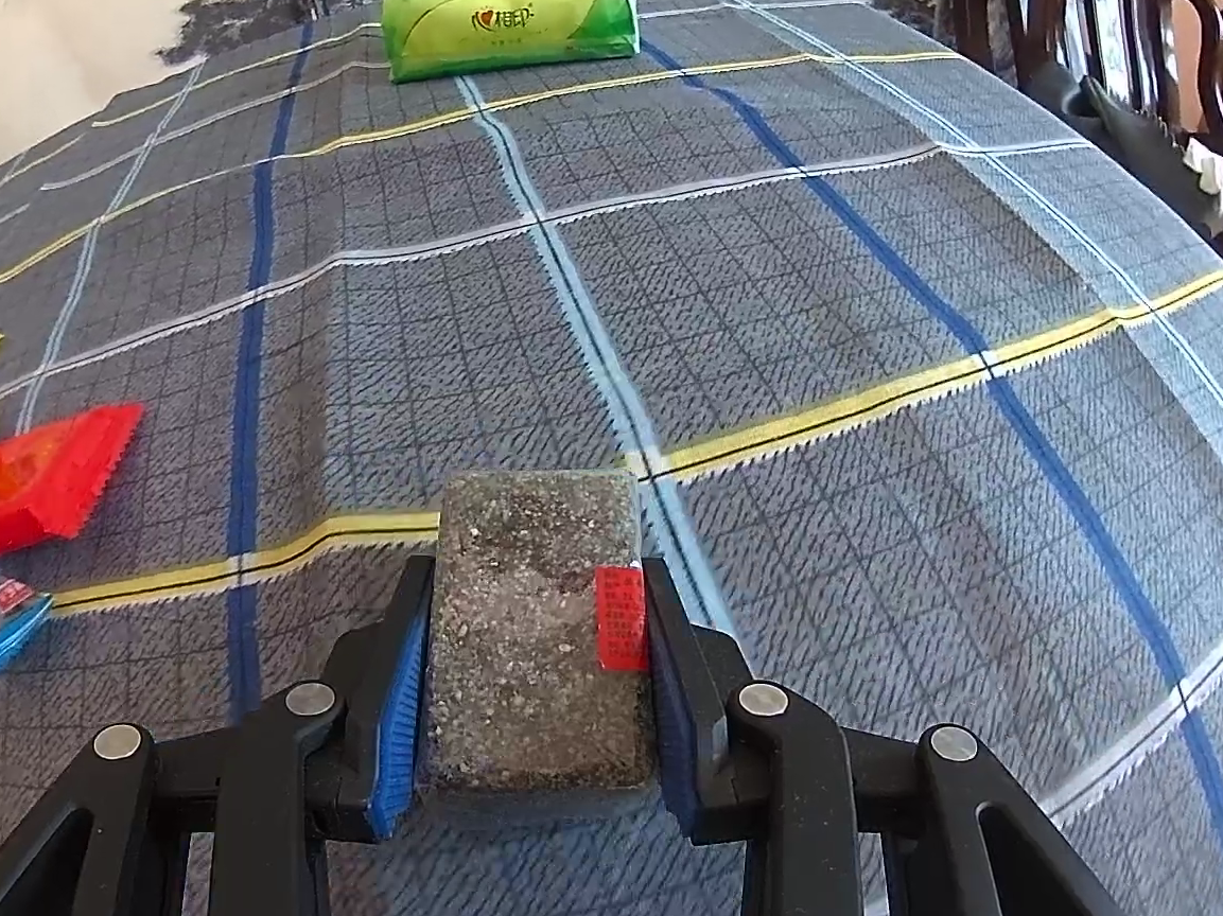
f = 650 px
- deeper object, the red packet vs the dark speckled bar: the red packet
- depth at the green pack: 291 mm
- the dark speckled bar grasp width: 34 mm
- d(the red packet at (x=21, y=493), the green pack at (x=514, y=5)): 307 mm
